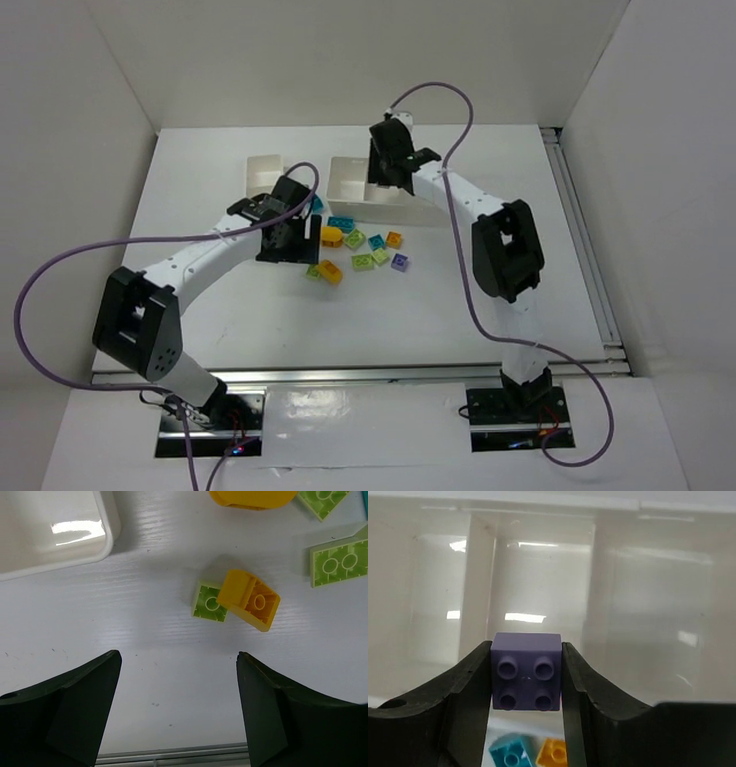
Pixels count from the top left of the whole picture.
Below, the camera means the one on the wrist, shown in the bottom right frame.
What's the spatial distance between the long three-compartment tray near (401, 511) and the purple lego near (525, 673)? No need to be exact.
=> Somewhere around 16 centimetres.
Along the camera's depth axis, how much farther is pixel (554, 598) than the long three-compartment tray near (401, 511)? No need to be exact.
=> Pixel (554, 598) sits 6 centimetres further back.
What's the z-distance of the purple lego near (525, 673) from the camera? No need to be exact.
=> Approximately 13 centimetres.
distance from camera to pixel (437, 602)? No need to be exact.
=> Looks like 28 centimetres.
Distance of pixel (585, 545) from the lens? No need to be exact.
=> I'd estimate 26 centimetres.
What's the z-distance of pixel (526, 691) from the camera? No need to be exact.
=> 14 centimetres or so.
